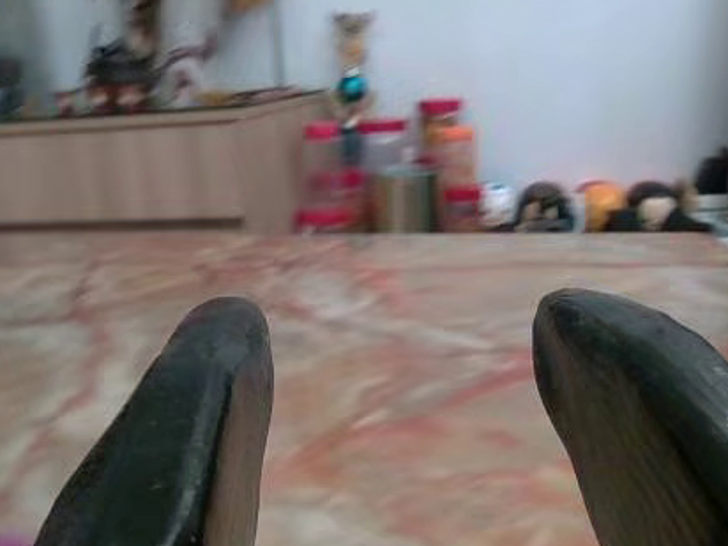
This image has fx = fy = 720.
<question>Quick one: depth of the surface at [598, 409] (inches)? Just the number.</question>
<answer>3.3</answer>
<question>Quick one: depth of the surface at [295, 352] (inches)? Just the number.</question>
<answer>21.9</answer>
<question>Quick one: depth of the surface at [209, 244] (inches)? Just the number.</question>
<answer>35.5</answer>
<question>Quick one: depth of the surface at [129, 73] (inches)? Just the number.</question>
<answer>46.1</answer>
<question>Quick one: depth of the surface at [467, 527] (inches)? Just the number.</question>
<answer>13.4</answer>
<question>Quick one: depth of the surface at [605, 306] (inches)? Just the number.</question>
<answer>3.6</answer>
